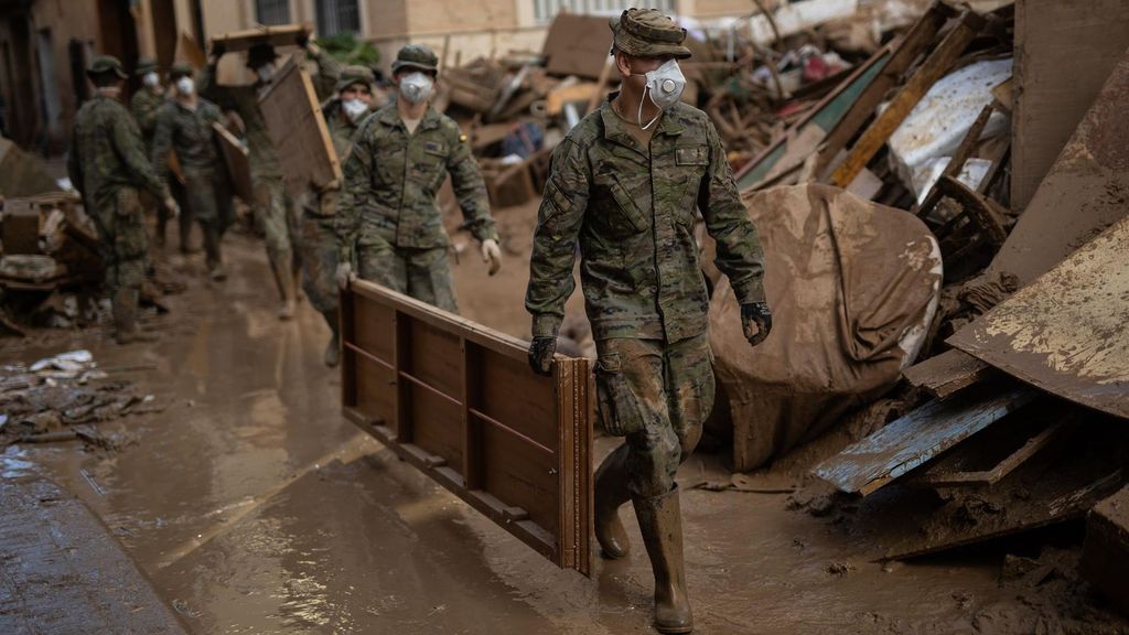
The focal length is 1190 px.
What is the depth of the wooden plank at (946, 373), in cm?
480.1
